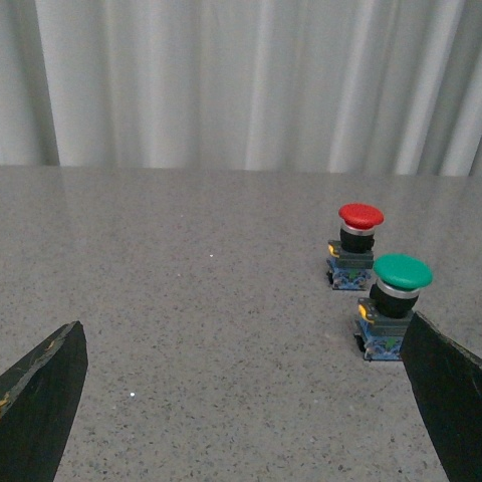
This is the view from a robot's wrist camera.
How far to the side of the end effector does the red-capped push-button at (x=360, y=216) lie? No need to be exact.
right by 13 cm
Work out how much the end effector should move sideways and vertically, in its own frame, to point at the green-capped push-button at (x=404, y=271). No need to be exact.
right by 13 cm and down by 8 cm
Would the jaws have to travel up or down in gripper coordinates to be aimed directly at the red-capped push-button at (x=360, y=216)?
down
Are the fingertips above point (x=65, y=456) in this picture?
yes
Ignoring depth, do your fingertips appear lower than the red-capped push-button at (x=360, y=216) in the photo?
yes
